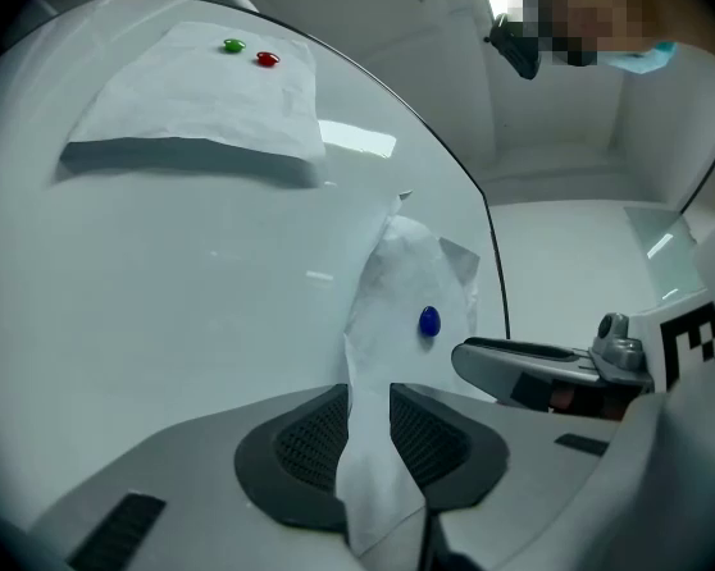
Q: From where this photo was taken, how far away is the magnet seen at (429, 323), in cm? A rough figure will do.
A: 17
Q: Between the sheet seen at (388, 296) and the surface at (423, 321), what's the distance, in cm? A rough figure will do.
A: 5
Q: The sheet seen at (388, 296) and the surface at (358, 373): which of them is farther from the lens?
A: sheet seen at (388, 296)
